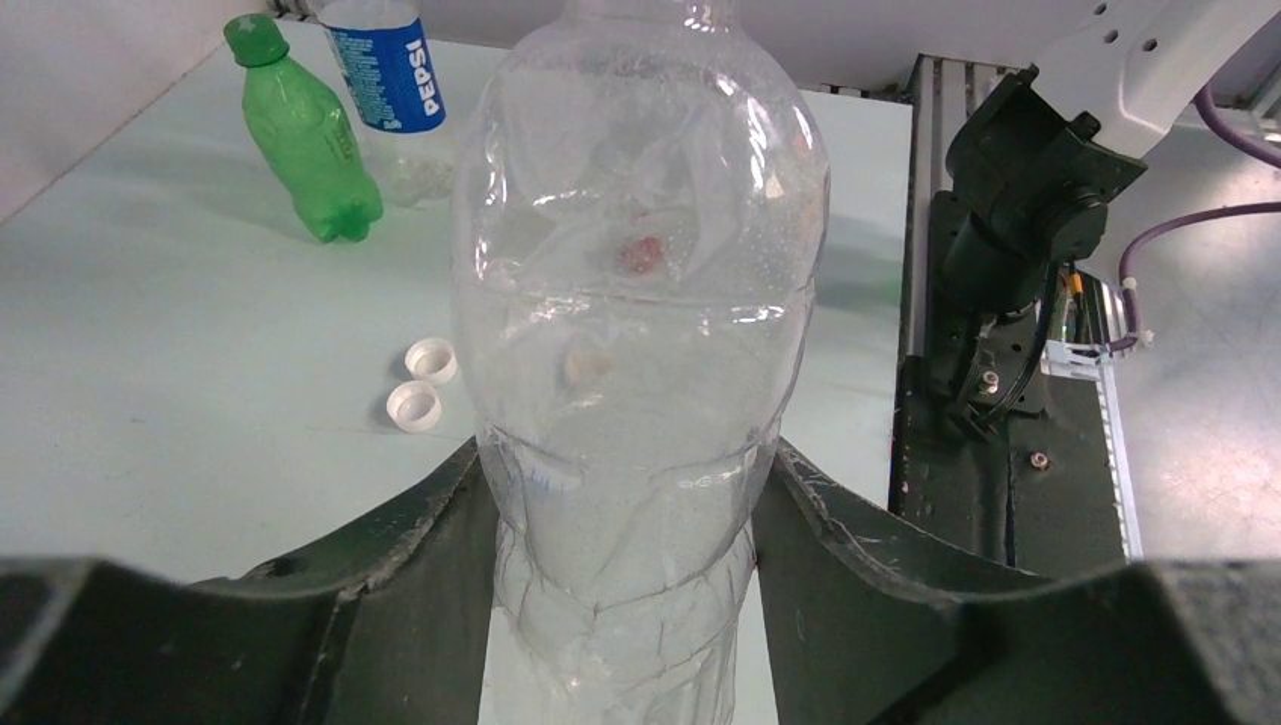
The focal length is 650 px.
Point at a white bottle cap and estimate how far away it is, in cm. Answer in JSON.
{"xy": [411, 401], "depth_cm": 41.4}
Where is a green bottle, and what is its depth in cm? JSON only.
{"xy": [295, 117], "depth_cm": 41.4}
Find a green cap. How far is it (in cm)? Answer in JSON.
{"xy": [251, 33], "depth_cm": 38.2}
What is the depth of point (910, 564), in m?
0.076
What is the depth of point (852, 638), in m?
0.079
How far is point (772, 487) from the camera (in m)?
0.120
